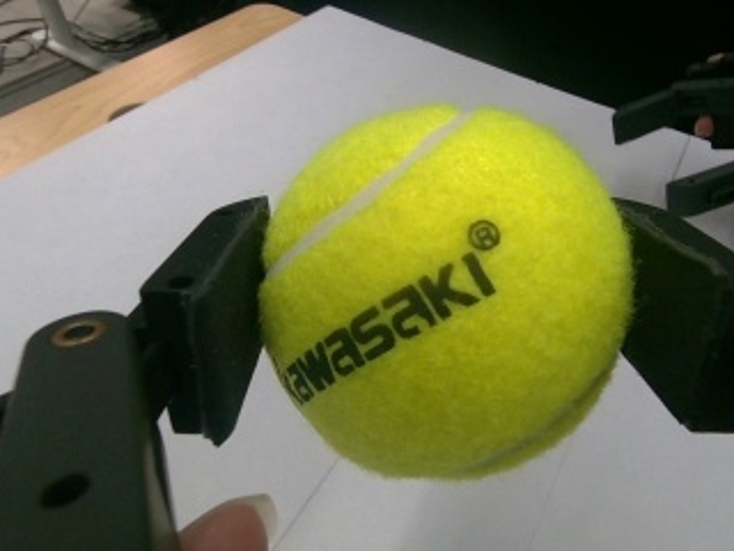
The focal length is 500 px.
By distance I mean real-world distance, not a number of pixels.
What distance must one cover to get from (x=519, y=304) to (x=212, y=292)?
0.153 feet

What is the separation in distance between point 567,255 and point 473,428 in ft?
0.099

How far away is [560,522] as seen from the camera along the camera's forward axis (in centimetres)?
21.8

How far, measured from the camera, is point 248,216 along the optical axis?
9.7cm

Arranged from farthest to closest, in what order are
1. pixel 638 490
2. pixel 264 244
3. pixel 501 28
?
pixel 501 28
pixel 638 490
pixel 264 244

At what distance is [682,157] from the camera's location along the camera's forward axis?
40.7cm

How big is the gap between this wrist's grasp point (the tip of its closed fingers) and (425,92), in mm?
388

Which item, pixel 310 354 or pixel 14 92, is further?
pixel 14 92

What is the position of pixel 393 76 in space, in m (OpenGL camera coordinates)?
(0.026, 0.188, -0.471)

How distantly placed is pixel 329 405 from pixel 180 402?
24mm

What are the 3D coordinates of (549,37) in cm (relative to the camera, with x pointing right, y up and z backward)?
(30.4, 39.6, -80.7)

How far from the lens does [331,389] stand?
0.276ft

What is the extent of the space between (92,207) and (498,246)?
0.330 metres

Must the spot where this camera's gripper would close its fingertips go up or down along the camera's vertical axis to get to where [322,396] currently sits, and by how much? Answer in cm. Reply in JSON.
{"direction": "down", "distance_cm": 2.5}

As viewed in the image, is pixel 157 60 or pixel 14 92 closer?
pixel 157 60

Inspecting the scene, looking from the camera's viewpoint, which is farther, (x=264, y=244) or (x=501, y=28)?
(x=501, y=28)

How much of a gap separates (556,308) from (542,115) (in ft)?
1.364

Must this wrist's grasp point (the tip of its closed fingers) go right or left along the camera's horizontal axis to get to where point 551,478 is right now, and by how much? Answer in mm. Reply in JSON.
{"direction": "right", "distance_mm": 75}

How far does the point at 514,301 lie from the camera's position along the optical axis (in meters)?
0.072

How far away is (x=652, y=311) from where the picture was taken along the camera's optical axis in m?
0.089

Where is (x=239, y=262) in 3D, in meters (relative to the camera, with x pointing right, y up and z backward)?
(-0.022, 0.002, -0.089)

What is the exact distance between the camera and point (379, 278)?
0.075m

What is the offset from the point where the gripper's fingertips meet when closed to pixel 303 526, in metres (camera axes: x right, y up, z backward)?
(-0.039, -0.112, -0.107)

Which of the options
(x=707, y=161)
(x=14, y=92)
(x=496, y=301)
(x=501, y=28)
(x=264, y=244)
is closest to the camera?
(x=496, y=301)

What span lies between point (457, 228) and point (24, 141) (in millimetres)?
456

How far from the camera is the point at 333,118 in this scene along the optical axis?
419 millimetres

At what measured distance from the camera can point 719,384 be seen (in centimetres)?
7.6
